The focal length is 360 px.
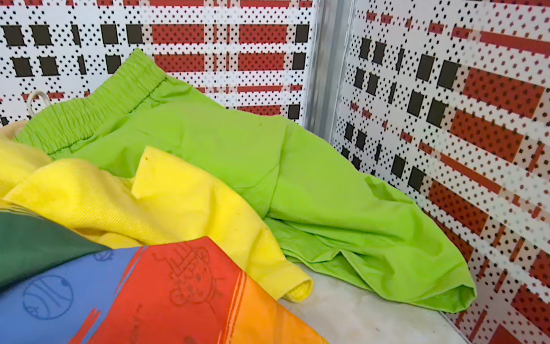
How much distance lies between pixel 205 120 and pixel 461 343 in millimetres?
306

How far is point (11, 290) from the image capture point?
0.12 m

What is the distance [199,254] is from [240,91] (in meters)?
0.38

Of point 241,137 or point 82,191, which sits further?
point 241,137

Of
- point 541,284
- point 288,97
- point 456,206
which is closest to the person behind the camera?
point 541,284

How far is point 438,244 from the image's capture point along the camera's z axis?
332 millimetres

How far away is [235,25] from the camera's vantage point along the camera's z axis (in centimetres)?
49.4

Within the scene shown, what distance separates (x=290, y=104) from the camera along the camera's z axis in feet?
1.85

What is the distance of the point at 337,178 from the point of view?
1.293 feet

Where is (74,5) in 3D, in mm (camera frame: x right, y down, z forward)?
(-240, -184, 421)

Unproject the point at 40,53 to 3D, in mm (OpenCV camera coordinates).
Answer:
(-291, -137, 427)

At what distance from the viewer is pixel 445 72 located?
1.221ft

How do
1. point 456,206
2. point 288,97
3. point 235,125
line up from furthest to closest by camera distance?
point 288,97
point 235,125
point 456,206

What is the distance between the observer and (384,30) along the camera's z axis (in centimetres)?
44.9

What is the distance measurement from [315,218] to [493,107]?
169 millimetres

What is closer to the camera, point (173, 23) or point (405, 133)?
point (405, 133)

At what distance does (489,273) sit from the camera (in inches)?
13.13

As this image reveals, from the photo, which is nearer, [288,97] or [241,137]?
[241,137]

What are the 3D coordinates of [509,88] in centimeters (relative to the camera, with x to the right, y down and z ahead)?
(18.2, -5.9, 31.6)

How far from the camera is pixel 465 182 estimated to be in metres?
0.35

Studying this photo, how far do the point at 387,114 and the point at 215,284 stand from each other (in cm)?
33.7

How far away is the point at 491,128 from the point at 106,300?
0.33 meters

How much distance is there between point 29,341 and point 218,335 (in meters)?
0.08
